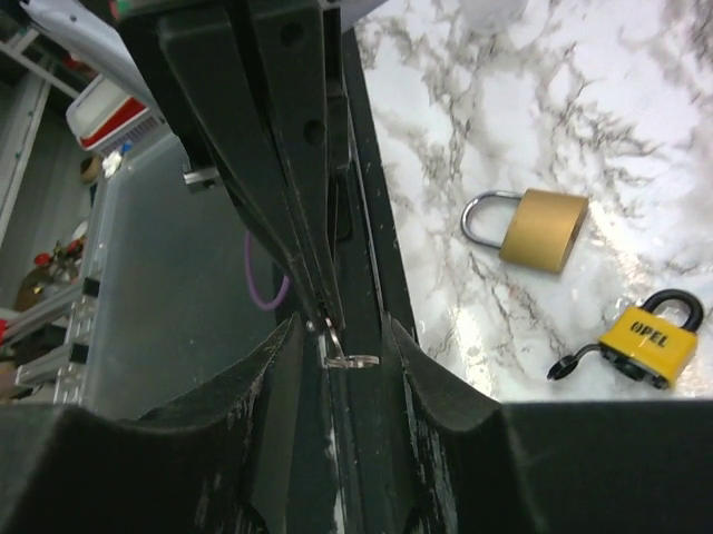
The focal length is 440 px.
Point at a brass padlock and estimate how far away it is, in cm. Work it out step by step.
Position in the image: (548, 217)
Edges: (512, 261), (530, 189)
Size in the image = √((530 − 512)² + (261 − 189)²) = 74 px
Actual size ≈ 6.4 cm
Depth = focal length × actual size ÷ size in the image = 440 × 6.4 ÷ 74 = 38.1 cm
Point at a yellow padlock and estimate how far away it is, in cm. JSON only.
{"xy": [650, 349], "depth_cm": 27.4}
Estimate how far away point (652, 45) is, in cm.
37.7
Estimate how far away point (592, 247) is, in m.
0.34
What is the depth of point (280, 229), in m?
0.16
